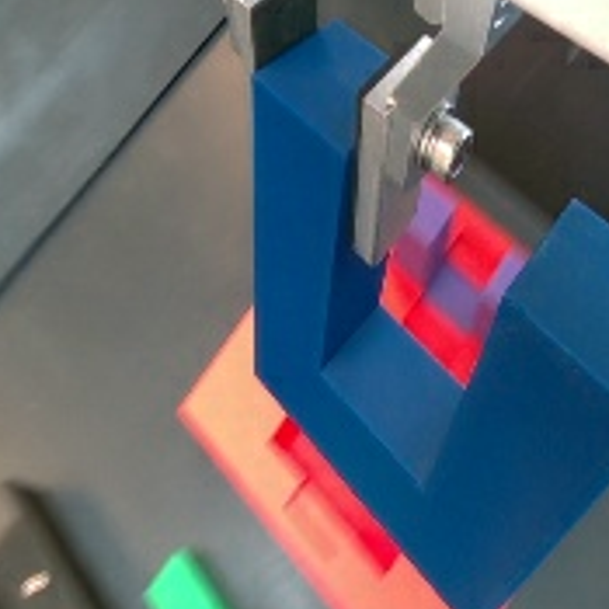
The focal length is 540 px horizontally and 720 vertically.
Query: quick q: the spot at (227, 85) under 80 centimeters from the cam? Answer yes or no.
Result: yes
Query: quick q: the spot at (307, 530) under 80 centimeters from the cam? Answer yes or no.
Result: yes
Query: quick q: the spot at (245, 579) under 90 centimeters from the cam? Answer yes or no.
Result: yes
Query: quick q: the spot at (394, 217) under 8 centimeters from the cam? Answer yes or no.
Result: no
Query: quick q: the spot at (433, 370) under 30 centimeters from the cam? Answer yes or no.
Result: yes
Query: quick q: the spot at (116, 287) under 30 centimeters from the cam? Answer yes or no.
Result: no
